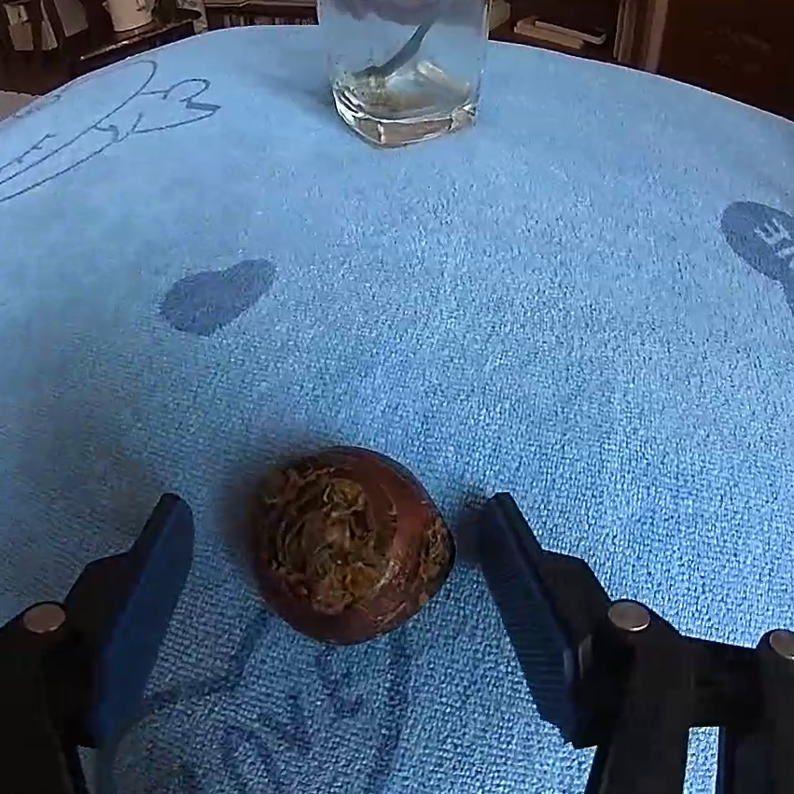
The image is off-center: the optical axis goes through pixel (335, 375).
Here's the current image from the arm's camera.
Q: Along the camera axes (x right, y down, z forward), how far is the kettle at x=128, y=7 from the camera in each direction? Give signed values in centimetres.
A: (-60.7, -104.6, 139.5)
